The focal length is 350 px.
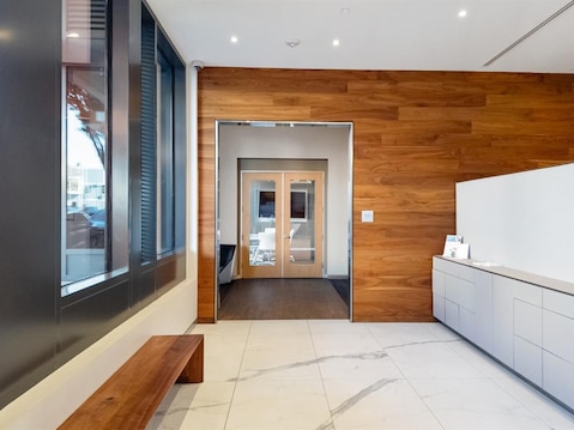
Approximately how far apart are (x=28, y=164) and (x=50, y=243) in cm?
43

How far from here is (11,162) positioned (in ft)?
5.34

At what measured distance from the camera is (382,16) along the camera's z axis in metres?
3.29

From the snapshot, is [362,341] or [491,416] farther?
[362,341]

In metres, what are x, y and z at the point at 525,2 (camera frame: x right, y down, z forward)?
(2.14, -1.90, 3.01)

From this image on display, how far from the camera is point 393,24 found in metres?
3.43

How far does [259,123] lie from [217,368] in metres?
3.01

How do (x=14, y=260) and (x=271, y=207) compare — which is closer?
(x=14, y=260)

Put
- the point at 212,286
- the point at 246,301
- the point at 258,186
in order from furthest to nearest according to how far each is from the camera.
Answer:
1. the point at 258,186
2. the point at 246,301
3. the point at 212,286

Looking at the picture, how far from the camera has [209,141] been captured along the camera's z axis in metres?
4.61

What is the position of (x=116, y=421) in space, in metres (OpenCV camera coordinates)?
(-0.82, 1.00, 1.72)

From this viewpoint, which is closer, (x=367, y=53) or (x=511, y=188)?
(x=511, y=188)

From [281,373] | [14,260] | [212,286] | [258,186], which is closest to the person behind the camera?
[14,260]

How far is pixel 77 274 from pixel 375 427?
7.33ft

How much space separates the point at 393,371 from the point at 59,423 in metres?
2.49

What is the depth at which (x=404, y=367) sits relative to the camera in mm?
3173

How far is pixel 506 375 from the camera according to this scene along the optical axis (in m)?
3.01

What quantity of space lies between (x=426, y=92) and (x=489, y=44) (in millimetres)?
913

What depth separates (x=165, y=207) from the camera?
4.23 meters

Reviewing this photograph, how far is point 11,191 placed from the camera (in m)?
1.63

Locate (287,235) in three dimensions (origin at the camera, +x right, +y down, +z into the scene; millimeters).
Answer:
(13, 444, 7579)

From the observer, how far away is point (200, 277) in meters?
4.58

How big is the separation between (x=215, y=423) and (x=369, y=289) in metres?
2.74
